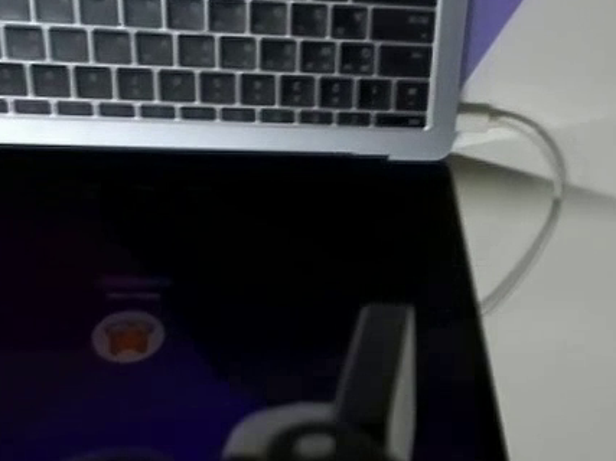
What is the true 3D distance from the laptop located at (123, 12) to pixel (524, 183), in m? 0.23 meters
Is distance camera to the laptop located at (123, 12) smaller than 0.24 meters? no
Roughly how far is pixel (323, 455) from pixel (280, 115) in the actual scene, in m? 0.44 meters
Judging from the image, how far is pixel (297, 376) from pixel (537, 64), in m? 0.21 meters
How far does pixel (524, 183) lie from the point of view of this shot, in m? 0.58 meters
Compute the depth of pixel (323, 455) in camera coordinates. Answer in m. 0.11 meters
